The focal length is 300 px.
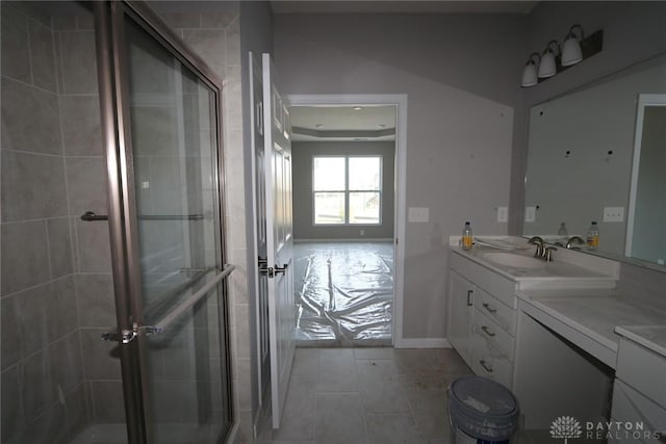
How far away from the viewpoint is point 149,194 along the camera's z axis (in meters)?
1.13

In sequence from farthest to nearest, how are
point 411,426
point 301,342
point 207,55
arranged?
point 301,342
point 411,426
point 207,55

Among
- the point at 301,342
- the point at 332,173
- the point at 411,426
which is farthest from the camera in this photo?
the point at 332,173

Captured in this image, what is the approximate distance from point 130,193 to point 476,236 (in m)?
2.49

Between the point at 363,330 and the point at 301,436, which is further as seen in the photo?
the point at 363,330

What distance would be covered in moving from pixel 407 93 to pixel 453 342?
81.8 inches

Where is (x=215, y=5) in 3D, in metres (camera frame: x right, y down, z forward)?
(-0.54, -0.99, 1.35)

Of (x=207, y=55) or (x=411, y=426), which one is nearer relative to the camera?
(x=207, y=55)

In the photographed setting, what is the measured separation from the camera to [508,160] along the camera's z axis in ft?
8.13

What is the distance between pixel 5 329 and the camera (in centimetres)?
120

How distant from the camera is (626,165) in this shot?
1.57 metres

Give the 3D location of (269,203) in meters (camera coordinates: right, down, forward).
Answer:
(-0.33, -0.10, 1.51)

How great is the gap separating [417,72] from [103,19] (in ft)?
7.23

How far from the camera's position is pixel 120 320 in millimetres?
794

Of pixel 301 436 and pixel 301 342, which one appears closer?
pixel 301 436

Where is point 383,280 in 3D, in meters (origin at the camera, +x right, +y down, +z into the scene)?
(0.76, 0.88, 4.44)

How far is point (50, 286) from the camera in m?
1.39

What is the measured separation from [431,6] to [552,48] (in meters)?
0.92

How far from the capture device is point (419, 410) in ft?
6.06

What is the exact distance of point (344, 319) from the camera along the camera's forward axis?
10.0 feet

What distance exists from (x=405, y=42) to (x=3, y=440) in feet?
10.7

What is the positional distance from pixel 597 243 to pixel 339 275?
339 centimetres

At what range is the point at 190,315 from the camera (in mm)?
1323
